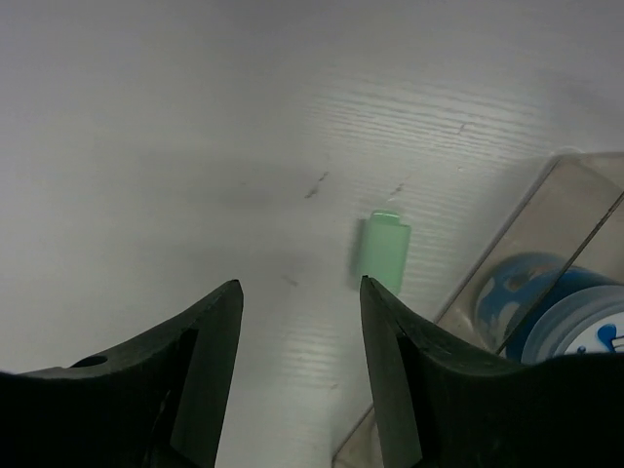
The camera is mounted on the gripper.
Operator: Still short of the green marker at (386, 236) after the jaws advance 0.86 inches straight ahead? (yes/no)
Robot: yes
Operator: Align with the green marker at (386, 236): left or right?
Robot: right
